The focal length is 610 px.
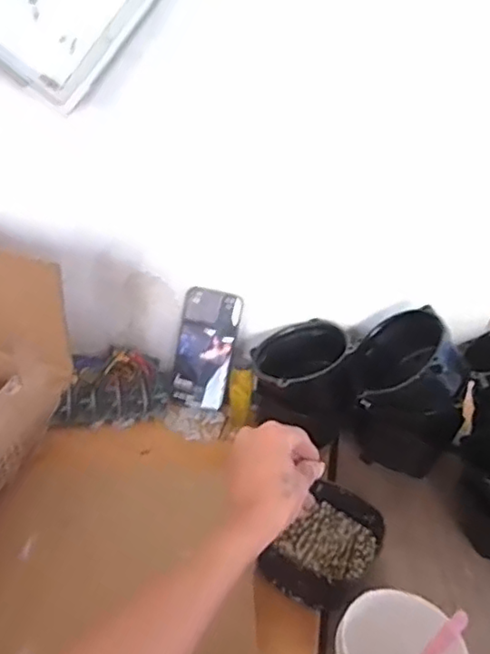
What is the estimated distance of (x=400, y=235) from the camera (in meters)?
0.804

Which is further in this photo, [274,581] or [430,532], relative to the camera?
[430,532]

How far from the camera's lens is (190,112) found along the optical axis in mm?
774

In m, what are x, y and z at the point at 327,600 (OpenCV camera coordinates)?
(0.075, 0.248, 0.576)

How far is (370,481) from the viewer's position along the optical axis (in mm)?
773

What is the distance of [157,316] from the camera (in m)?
0.898

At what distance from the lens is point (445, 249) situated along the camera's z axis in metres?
0.784

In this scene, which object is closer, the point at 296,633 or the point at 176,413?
the point at 296,633

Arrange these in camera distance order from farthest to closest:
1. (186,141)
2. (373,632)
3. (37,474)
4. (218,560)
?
(186,141), (37,474), (373,632), (218,560)

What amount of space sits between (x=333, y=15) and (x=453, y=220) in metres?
0.295

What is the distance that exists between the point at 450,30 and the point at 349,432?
51.8 centimetres

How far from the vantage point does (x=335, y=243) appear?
0.834m

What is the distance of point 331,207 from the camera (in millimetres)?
822

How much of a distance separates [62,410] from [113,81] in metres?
0.426

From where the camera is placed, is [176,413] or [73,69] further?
[176,413]

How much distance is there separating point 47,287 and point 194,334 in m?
0.235

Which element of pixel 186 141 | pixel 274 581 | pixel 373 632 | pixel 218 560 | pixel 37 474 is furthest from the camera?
pixel 186 141

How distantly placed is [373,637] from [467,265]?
0.452m

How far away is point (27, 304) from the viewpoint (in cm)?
68.4

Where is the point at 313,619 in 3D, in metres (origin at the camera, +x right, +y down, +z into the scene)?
(0.065, 0.275, 0.601)

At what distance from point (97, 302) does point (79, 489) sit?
286mm

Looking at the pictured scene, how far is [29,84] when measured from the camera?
0.677 meters

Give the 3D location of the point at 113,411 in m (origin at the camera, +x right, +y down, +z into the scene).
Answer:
(-0.175, 0.111, 0.821)
